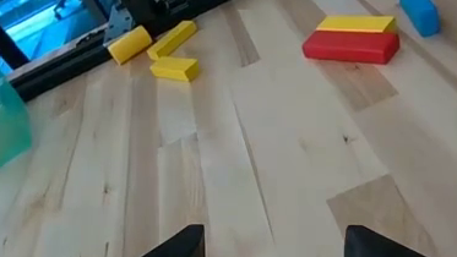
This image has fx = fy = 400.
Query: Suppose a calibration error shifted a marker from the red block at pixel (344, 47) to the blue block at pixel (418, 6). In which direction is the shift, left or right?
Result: right
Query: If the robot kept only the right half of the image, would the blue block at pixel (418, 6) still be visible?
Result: yes
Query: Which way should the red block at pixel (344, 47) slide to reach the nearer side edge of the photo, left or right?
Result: right
